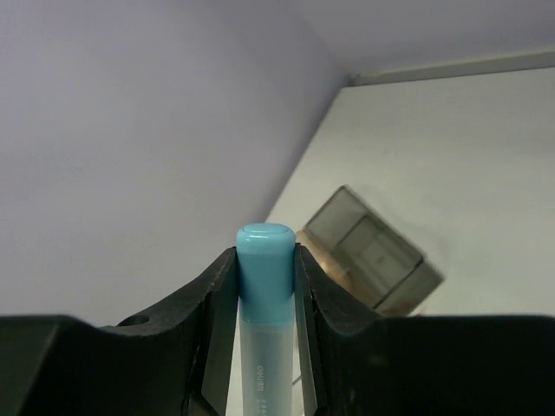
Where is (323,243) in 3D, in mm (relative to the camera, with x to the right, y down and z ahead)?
(59, 45, 464)

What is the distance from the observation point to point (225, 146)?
581mm

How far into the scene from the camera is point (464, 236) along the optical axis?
0.370m

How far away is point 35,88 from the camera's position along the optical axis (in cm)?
42.3

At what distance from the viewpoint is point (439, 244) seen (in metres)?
0.385

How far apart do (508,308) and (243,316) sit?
284 millimetres

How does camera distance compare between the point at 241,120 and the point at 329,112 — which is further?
the point at 329,112

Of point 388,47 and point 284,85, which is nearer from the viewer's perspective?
point 388,47

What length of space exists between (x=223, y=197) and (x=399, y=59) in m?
0.381

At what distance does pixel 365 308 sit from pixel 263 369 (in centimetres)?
8.7

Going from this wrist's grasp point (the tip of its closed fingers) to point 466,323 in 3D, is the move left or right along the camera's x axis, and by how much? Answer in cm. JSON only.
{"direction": "right", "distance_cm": 2.3}

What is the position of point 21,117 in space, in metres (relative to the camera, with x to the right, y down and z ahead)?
(-0.321, -0.116, 0.422)

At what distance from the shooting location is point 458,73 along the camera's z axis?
1.635ft

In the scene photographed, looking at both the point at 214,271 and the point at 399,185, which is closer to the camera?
the point at 214,271

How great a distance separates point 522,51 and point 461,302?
344 mm

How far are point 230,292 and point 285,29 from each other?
587mm

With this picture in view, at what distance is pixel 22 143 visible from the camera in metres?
0.429

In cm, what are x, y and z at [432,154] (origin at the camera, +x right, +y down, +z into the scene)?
(20.2, -7.4, 45.0)

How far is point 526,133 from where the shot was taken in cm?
37.7

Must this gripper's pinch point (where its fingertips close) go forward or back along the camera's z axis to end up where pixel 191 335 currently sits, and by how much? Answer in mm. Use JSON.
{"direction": "back", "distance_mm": 84}

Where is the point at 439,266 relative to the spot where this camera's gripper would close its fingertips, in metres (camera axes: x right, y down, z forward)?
(0.181, 0.042, 0.225)

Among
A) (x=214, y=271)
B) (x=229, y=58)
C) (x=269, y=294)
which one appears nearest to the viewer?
(x=214, y=271)

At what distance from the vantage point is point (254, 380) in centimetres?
15.2

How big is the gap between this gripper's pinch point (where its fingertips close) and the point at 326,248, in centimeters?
32.8

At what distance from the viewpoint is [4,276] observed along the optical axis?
1.481 ft

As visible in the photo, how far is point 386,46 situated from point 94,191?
511 millimetres

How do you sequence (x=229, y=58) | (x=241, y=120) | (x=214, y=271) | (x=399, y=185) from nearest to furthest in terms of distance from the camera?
(x=214, y=271) < (x=399, y=185) < (x=229, y=58) < (x=241, y=120)
